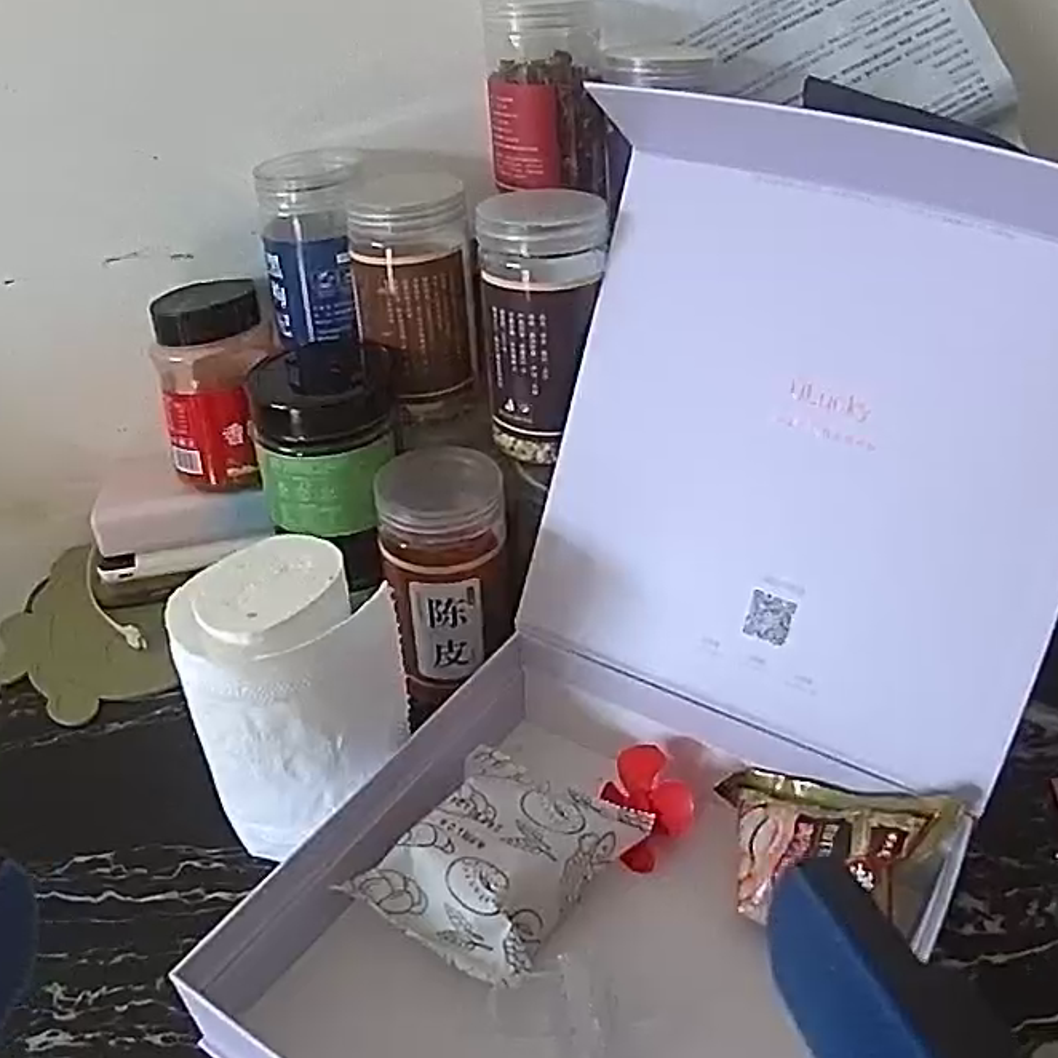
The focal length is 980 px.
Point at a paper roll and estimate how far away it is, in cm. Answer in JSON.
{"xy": [298, 724], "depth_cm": 36.9}
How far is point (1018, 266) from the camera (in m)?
0.306
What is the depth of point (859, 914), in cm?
9.5
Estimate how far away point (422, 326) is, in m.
0.465
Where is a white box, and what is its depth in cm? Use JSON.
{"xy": [857, 342], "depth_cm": 34.8}
